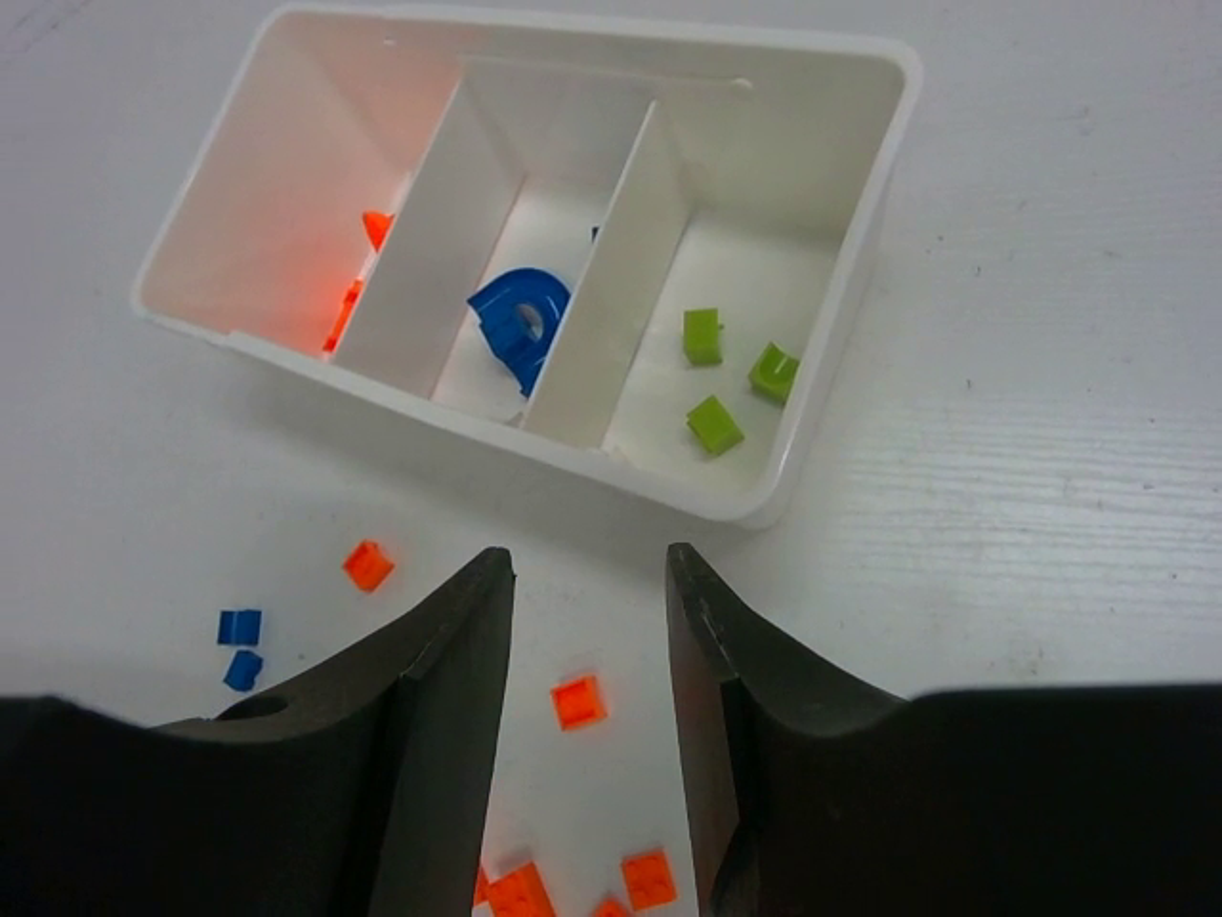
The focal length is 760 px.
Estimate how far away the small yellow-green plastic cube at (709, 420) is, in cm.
27.8
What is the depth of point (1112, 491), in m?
0.242
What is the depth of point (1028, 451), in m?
0.253
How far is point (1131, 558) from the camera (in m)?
0.236
